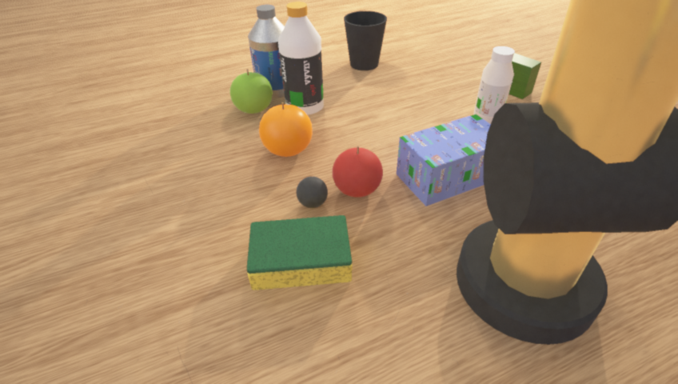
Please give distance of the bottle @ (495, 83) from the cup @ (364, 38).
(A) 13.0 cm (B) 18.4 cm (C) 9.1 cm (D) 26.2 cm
D
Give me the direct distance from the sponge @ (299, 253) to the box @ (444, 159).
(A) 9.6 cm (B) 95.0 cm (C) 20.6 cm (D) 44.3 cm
C
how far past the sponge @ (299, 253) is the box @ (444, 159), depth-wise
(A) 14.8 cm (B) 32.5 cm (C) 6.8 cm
C
